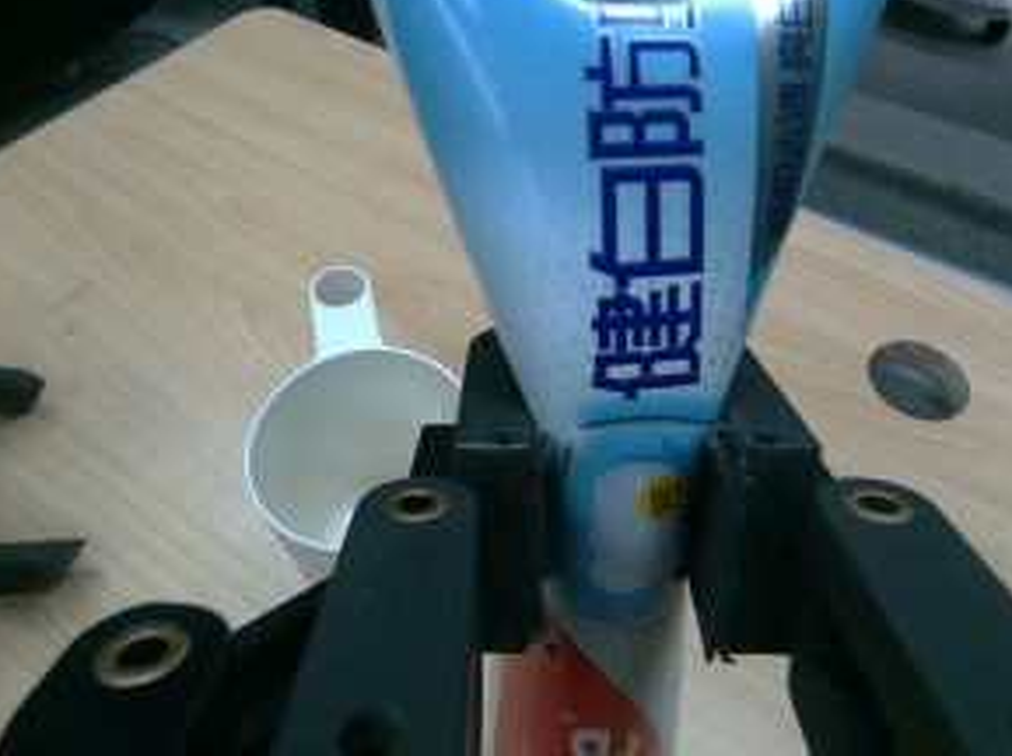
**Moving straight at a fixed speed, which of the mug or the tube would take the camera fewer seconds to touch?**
the tube

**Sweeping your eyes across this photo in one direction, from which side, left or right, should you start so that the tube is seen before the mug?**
right

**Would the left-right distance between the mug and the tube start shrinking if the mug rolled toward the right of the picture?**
yes

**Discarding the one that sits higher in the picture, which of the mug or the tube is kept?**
the mug

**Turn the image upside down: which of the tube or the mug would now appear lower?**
the tube

